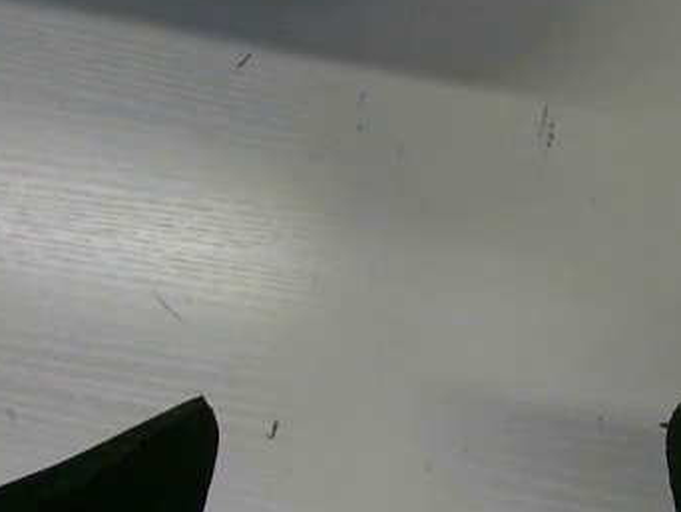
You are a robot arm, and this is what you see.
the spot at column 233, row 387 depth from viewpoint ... 307 mm
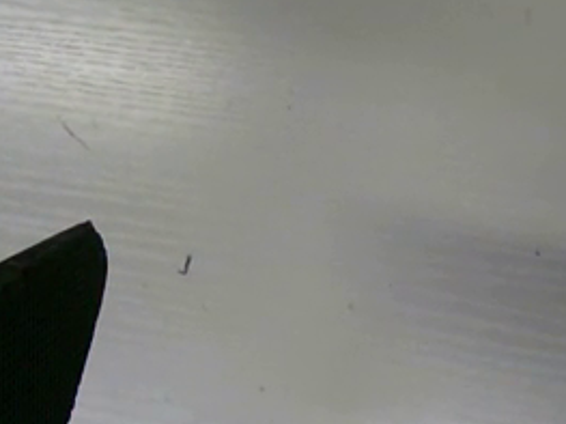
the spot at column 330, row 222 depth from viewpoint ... 305 mm
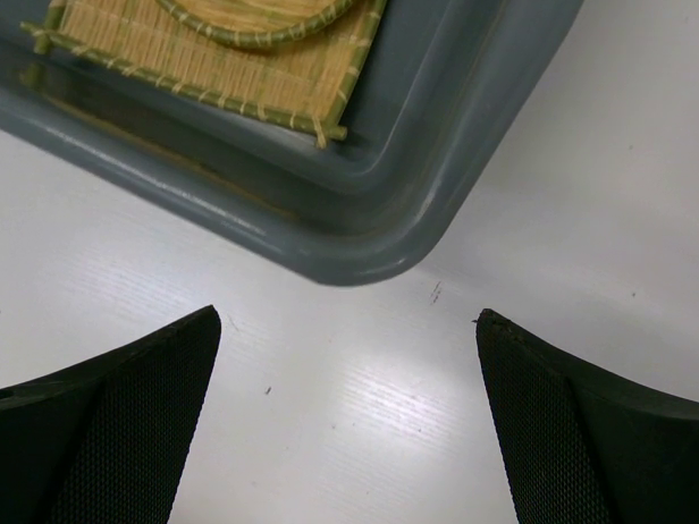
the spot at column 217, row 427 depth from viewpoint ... 374 mm
